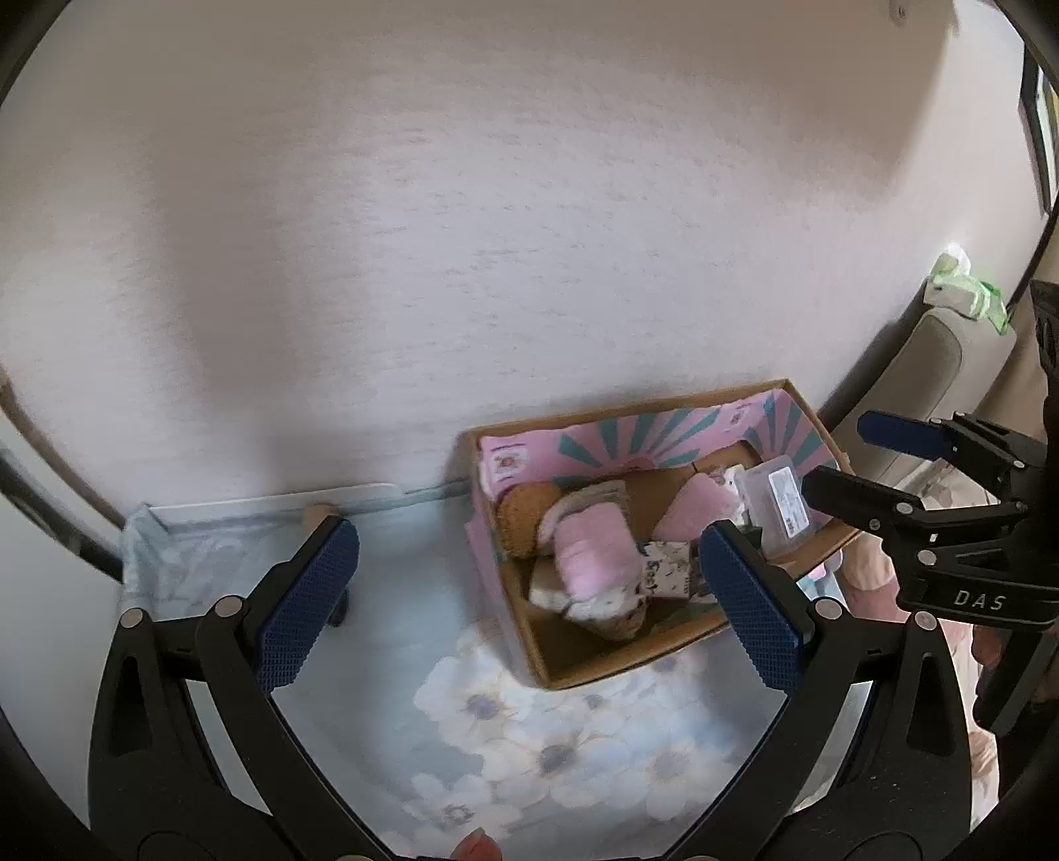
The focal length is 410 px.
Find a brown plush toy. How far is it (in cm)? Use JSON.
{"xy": [520, 512], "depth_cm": 31.7}
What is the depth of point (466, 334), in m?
0.23
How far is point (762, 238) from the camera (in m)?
0.21
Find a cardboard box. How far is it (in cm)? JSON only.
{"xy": [656, 444], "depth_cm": 33.2}
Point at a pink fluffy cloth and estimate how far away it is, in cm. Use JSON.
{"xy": [597, 557], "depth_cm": 27.3}
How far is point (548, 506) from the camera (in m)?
0.32
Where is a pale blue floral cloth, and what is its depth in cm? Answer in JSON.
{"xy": [406, 704], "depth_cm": 22.6}
